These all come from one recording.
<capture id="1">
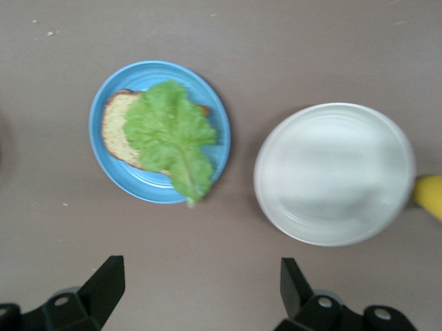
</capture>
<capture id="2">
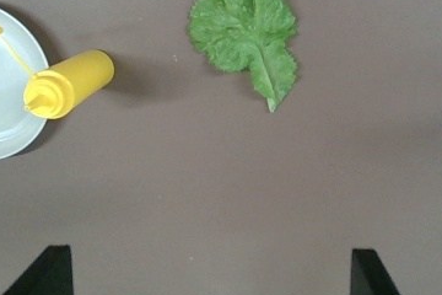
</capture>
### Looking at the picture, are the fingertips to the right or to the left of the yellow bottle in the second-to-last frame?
Left

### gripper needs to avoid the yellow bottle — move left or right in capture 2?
Right

